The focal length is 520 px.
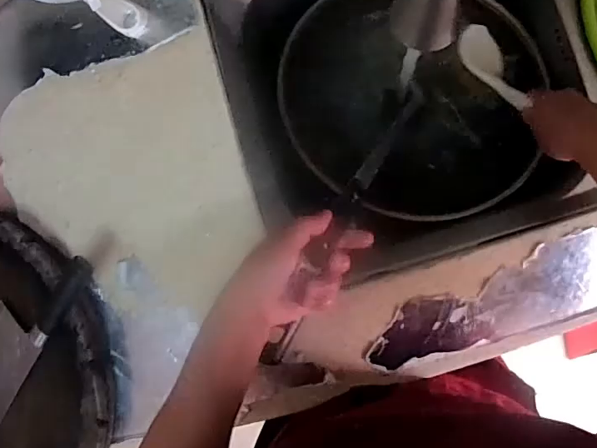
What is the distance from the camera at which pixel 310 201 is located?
554 millimetres

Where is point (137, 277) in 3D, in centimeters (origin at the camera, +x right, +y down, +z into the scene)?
(-17.9, 5.7, 54.7)

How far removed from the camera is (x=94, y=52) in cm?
53.6

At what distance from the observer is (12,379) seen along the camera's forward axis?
52.8 cm

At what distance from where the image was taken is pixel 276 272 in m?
0.425

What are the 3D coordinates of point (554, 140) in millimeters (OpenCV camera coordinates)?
(237, -81, 436)

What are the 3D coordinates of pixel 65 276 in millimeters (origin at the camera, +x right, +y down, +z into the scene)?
(-257, 55, 520)

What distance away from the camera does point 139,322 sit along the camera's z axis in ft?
1.798

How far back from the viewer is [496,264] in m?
0.474

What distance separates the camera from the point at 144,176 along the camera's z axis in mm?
534

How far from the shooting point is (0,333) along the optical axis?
1.729ft

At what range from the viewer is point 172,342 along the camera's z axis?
544 millimetres
